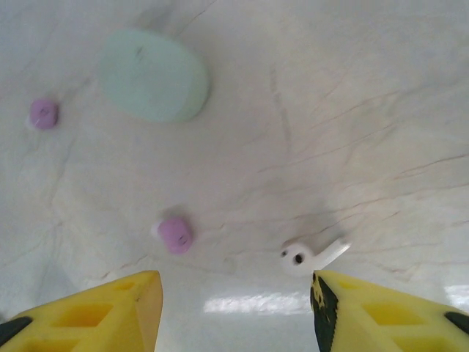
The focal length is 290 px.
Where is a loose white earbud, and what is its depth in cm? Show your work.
Location: (308, 257)
Endpoints: (280, 259), (339, 255)
Size in pixels = sqrt((339 - 280)^2 + (259 - 255)^2) = 59 px
Real size: about 2.8 cm
Depth = focal length * real size / size in pixels = 290 * 2.8 / 59 = 13.8 cm
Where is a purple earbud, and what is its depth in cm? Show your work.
Location: (174, 235)
Endpoints: (162, 220), (189, 247)
Size in pixels = sqrt((189 - 162)^2 + (247 - 220)^2) = 38 px
Real size: about 2.2 cm
Depth = focal length * real size / size in pixels = 290 * 2.2 / 38 = 16.8 cm
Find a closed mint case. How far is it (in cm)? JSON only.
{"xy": [154, 75], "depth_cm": 13.5}
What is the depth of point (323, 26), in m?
0.127
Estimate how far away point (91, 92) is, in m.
0.187
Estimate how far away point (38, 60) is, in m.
0.204
